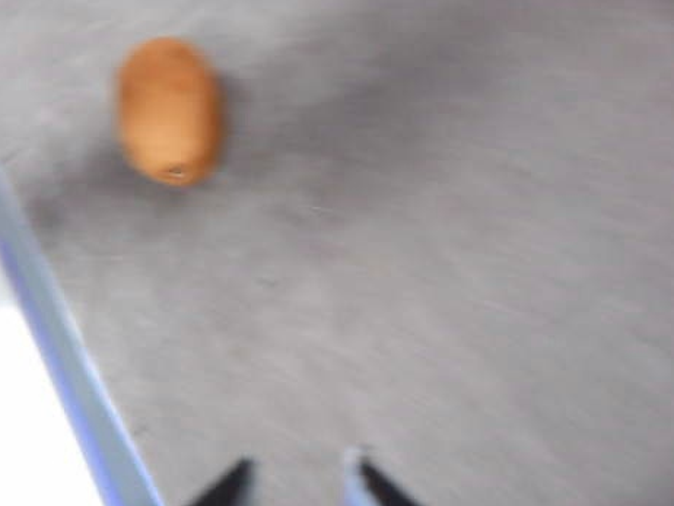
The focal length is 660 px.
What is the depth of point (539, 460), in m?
0.298
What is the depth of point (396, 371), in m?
0.329
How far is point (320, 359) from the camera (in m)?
0.342
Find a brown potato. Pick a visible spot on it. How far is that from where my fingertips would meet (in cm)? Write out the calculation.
Where the fingertips would meet: at (308, 471), depth ≈ 13.4 cm
Brown potato: at (169, 102), depth ≈ 34.9 cm
Ahead = object depth - fingertip depth = 34.9 - 13.4 = 21.5 cm
Right of the fingertips ≈ -7.3 cm
Down from the fingertips ≈ -15.4 cm
Distance = sqrt(ahead^2 + right^2 + down^2) = sqrt(21.5^2 + (-7.3)^2 + (-15.4)^2) = 27.4 cm
